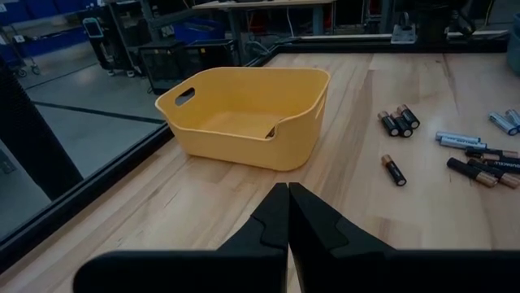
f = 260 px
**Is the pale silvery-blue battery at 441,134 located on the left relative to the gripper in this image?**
No.

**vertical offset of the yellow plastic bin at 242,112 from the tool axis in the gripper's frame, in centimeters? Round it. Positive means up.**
-4

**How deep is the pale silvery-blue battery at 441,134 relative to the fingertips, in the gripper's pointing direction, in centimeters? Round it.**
21

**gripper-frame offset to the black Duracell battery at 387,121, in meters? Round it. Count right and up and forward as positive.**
(0.15, -0.03, 0.24)

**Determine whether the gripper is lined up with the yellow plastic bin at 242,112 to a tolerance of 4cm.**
No.

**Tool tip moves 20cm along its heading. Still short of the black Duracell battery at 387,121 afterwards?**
Yes.

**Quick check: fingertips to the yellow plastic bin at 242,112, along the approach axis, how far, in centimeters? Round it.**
33

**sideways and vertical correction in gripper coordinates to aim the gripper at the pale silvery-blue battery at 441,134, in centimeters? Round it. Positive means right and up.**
(21, -4)

